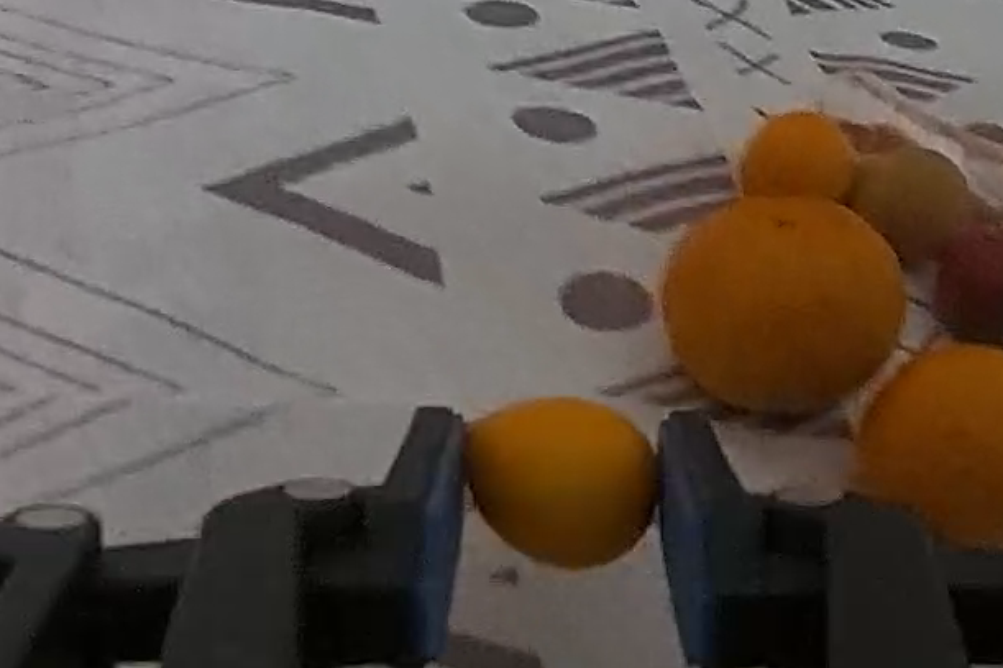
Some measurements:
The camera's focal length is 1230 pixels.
1. If I pad the canvas so the small orange near 787,302 ends up centred, which side needs no padding, left or right?
A. right
B. left
B.
2. Sharing only one half of the picture, right or left, which half would mostly leave out the cloth near 130,110?
A. left
B. right
B.
